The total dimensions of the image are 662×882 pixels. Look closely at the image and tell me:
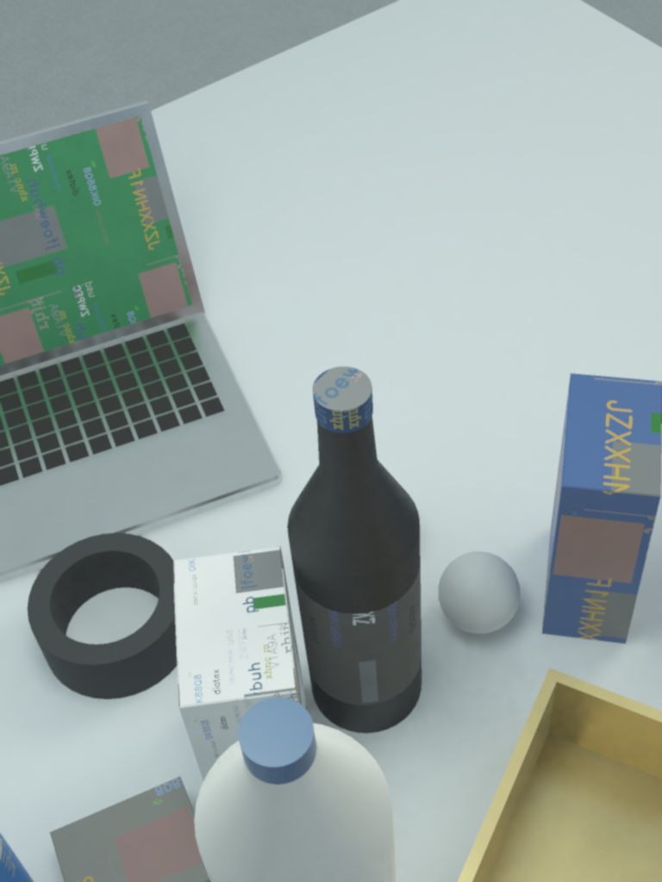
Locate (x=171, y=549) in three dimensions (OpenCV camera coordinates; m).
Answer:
(-0.120, 0.082, 0.923)

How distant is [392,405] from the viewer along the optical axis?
1002 mm

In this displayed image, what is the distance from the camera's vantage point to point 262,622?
2.229 ft

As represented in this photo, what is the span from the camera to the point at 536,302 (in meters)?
1.068

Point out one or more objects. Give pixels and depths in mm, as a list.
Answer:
- bottle (357, 567): 670 mm

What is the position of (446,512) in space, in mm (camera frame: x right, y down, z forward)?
(88, 54, 929)

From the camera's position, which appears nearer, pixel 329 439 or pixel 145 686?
pixel 329 439

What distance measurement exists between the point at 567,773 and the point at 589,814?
0.097 feet

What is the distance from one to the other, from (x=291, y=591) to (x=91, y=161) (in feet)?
1.260

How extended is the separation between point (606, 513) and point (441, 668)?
17.9 centimetres

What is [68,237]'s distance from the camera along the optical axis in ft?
3.291

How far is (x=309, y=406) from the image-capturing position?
39.62 inches

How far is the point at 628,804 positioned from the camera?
0.770 metres

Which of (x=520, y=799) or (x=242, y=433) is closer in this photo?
(x=520, y=799)

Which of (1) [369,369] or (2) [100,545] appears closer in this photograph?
(2) [100,545]

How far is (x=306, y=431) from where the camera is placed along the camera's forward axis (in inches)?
38.94

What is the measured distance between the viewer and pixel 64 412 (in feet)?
3.288

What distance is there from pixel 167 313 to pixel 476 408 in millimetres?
281
